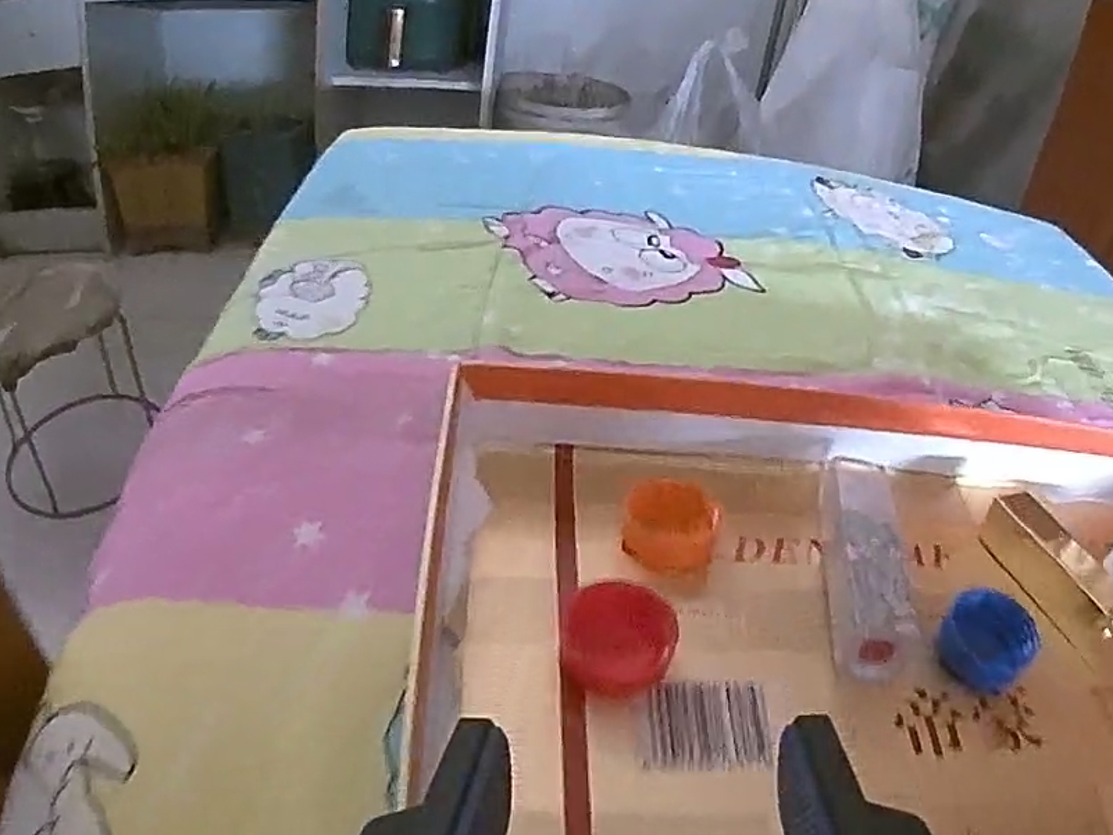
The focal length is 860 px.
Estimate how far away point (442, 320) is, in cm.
34.0
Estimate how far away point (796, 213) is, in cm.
48.4
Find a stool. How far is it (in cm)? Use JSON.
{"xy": [56, 327], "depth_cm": 90.2}
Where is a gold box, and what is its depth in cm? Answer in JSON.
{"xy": [1058, 574], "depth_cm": 26.2}
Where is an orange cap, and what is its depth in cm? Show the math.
Pixel: (670, 524)
Endpoints: (622, 520), (717, 535)
Size in pixels = √((717 - 622)² + (535 - 520)²) = 96 px
Physical size ≈ 2.9 cm
Depth = focal length × physical size / size in pixels = 860 × 2.9 / 96 = 26.0 cm
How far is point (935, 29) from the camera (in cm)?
120.4
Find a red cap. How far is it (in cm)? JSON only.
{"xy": [619, 637], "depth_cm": 21.7}
